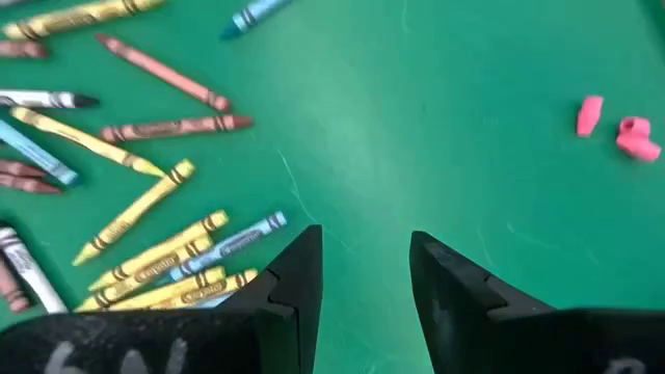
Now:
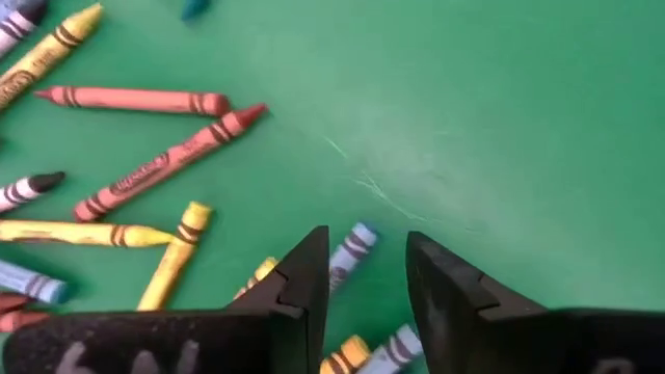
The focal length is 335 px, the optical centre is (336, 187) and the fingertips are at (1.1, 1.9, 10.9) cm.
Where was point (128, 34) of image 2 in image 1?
[176, 24]
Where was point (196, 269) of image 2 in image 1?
[174, 199]
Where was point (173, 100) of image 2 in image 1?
[195, 89]
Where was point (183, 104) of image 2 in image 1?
[201, 95]
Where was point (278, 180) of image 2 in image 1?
[244, 167]
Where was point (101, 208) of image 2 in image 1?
[122, 138]
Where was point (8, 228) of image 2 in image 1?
[47, 123]
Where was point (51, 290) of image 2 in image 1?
[68, 176]
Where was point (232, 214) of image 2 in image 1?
[208, 175]
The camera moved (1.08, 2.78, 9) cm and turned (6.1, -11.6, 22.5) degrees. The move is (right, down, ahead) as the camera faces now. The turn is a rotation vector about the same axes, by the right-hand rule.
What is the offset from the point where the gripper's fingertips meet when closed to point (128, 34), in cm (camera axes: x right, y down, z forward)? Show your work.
Same point in image 1: (176, 24)
Lens distortion: small
With the camera's turn undone = (176, 24) rotated by (-6.1, 11.6, -22.5) degrees = (219, 128)
Disparity in y = 128 − 34 = 94 px
Pixels from centre = 128 − 187 = -59 px
Depth = (focal length × move down − pixels from centre × move ahead) ÷ disparity = (335 × 2.78 − (-59) × 9) ÷ 94 = (931.3 − (-531)) ÷ 94 = 1462.3 ÷ 94 = 15.6 cm
Right of the camera ≈ -9.9 cm
Down from the camera ≈ -7.2 cm
Offset = (right, down, depth) − fingertips = (-9.9, -7.2, 15.6) − (1.1, 1.9, 10.9) = (-11.0, -9.1, 4.7) cm
Would the fingertips close on that exact spot? no
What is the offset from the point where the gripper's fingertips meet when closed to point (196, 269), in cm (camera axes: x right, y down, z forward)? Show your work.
Same point in image 1: (174, 199)
Lens distortion: small
With the camera's turn undone = (174, 199) rotated by (-6.1, 11.6, -22.5) degrees = (270, 278)
Disparity in x = 270 − 196 = 74 px
Pixels from centre = 270 − 336 = -66 px
Depth = (focal length × move right − pixels from centre × move ahead) ÷ disparity = (335 × 1.08 − (-66) × 9) ÷ 74 = (361.8 − (-594)) ÷ 74 = 955.8 ÷ 74 = 12.9 cm
Right of the camera = (x − centre x) × depth ÷ focal length = (196 − 336) × 12.9 ÷ 335 = -5.4 cm
Down from the camera = (y − centre y) × depth ÷ focal length = (269 − 187) × 12.9 ÷ 335 = 3.2 cm
Offset = (right, down, depth) − fingertips = (-5.4, 3.2, 12.9) − (1.1, 1.9, 10.9) = (-6.5, 1.3, 2.0) cm
Would the fingertips close on that exact spot? no
